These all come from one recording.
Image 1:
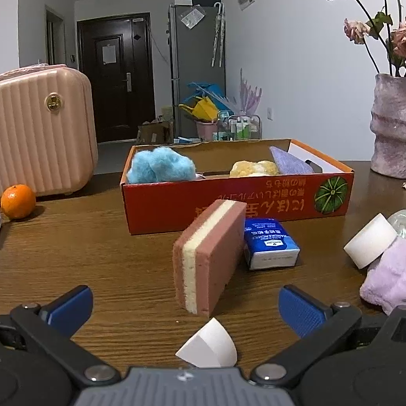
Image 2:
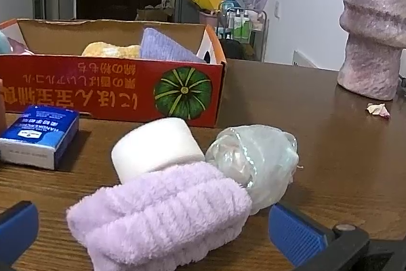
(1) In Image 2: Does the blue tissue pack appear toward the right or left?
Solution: Left
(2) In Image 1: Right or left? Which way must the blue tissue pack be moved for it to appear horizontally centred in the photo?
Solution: Left
